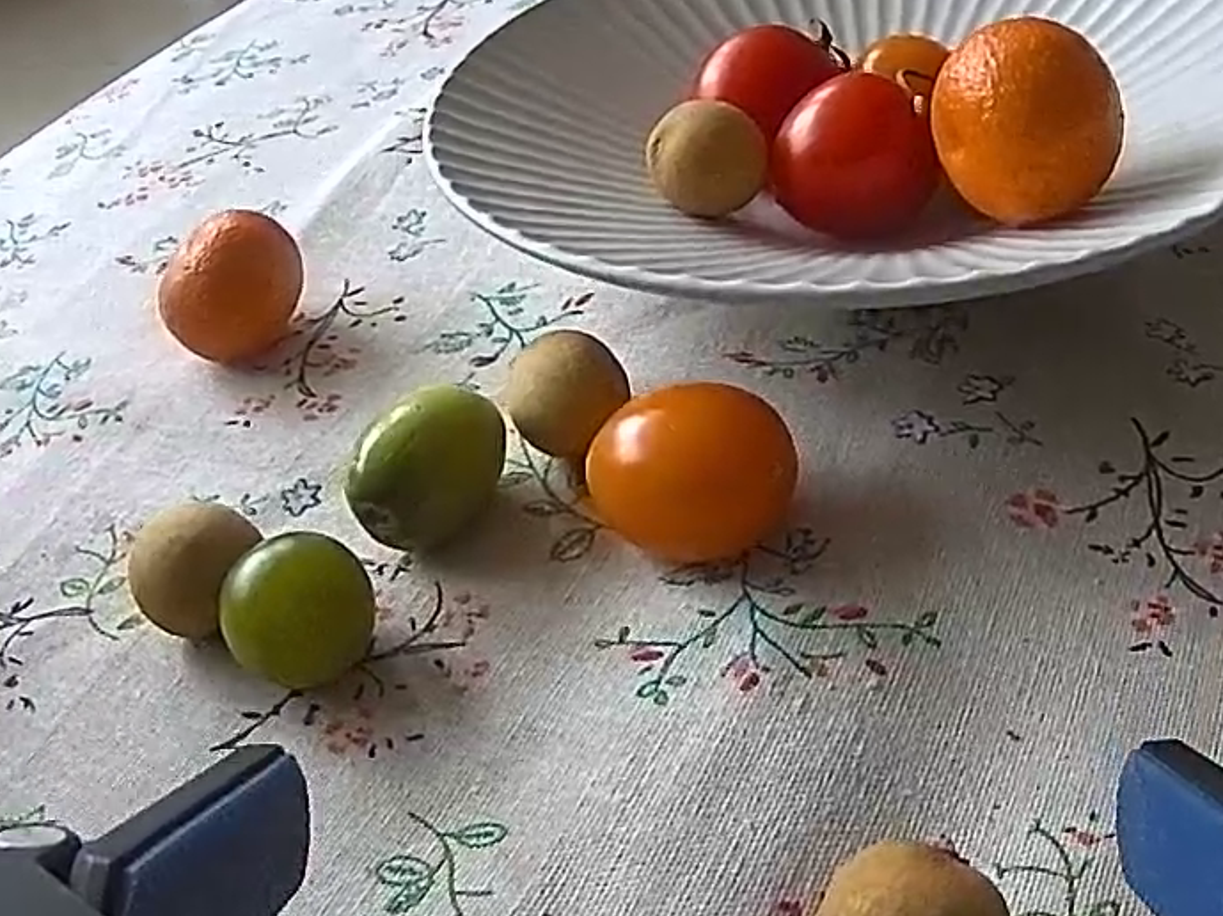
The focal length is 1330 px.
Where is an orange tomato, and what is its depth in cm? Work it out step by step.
Position in the image: (694, 473)
Edge pixels: (583, 475), (799, 475)
Size in the image = 799 - 583 = 216 px
Real size ~ 3.8 cm
Distance = focal length * real size / size in the image = 1330 * 3.8 / 216 = 23.4 cm
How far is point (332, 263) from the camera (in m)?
0.338
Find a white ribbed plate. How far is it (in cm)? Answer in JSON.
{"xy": [1222, 77], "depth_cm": 28.8}
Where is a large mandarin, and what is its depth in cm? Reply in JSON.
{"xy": [1025, 123], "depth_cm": 24.9}
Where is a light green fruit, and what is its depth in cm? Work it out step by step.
Position in the image: (419, 462)
Edge pixels: (363, 525), (499, 411)
Size in the image = sqrt((499 - 363)**2 + (525 - 411)**2) = 177 px
Real size ~ 3.3 cm
Distance = focal length * real size / size in the image = 1330 * 3.3 / 177 = 24.8 cm
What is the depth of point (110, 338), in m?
0.323
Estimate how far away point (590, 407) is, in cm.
25.1
